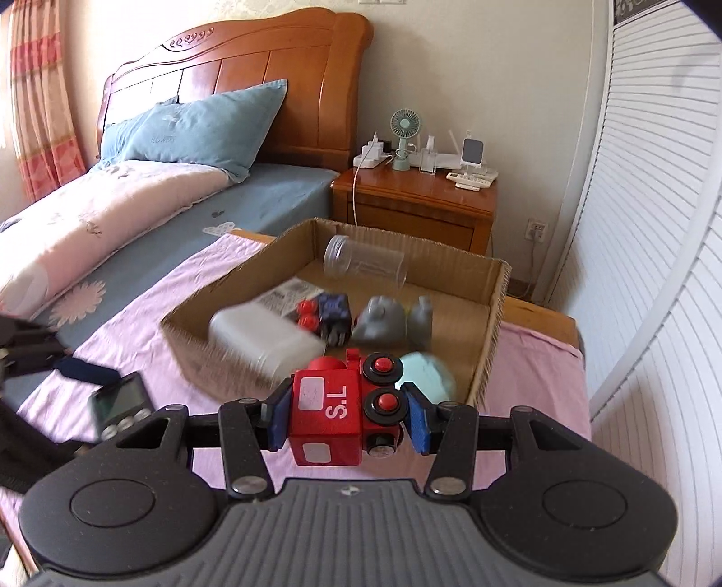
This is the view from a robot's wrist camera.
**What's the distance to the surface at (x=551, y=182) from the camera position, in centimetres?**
Roughly 101.1 cm.

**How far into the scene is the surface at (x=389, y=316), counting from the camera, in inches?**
Somewhere near 11.5 in.

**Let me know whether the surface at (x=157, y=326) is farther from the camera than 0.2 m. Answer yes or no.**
Yes.

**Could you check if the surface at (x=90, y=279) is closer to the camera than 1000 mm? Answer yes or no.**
Yes.

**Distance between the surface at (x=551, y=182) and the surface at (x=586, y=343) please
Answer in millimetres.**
I get 631 mm.

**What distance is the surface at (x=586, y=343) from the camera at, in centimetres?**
Close to 73.6 cm.

